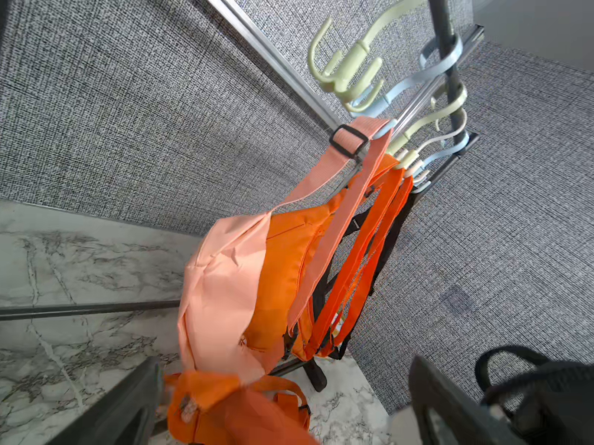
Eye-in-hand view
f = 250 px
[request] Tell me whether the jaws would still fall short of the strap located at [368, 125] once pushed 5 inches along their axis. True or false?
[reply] True
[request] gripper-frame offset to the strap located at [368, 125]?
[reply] 4.1 inches right, then 2.2 inches up, then 10.0 inches forward
